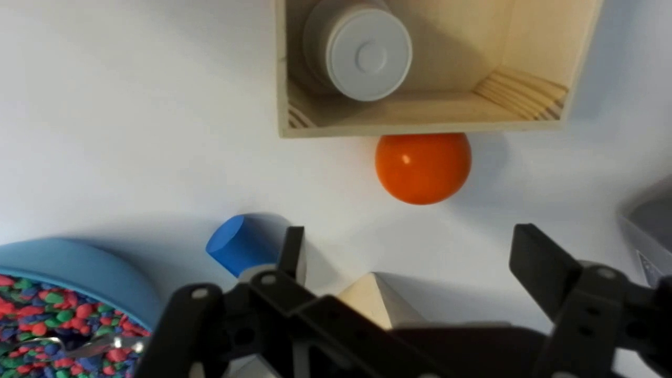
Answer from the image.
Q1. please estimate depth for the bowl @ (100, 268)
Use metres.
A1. about 0.208 metres

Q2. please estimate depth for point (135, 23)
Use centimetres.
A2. about 18.4 centimetres

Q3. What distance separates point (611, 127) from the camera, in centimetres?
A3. about 25.4 centimetres

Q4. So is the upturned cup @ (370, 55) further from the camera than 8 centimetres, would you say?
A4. yes

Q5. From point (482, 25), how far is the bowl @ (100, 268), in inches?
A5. about 9.5 inches

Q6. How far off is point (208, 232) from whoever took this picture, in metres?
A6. about 0.244 metres

